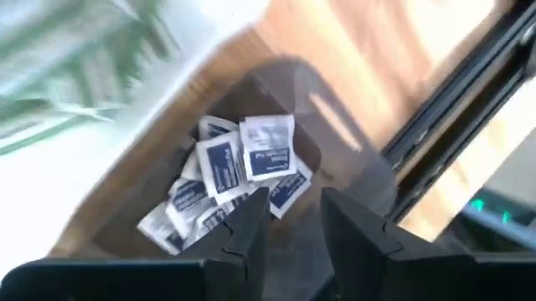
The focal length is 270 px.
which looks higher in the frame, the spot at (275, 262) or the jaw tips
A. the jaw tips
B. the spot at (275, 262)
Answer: A
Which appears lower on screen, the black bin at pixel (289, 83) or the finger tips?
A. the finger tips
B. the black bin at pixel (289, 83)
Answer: A
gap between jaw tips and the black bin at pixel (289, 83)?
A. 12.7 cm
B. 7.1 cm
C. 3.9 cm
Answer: A
